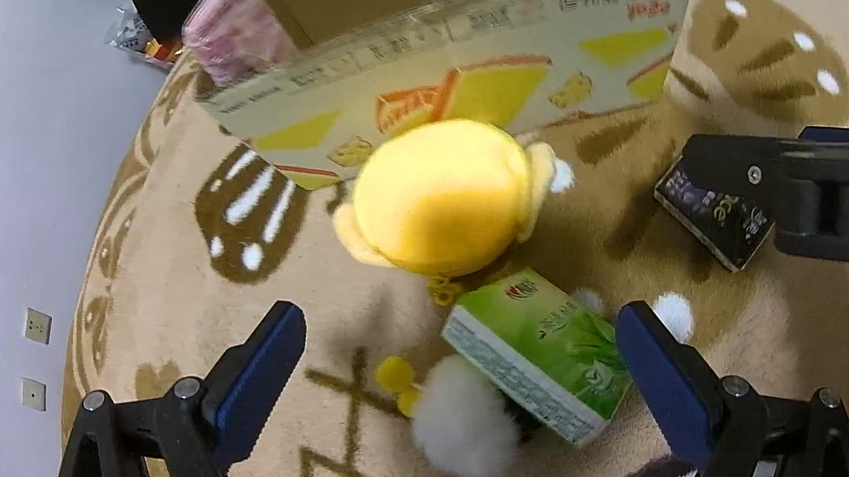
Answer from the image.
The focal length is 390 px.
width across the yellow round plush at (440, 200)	8.5 centimetres
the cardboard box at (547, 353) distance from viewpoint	12.7 centimetres
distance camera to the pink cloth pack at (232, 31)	13.8 centimetres
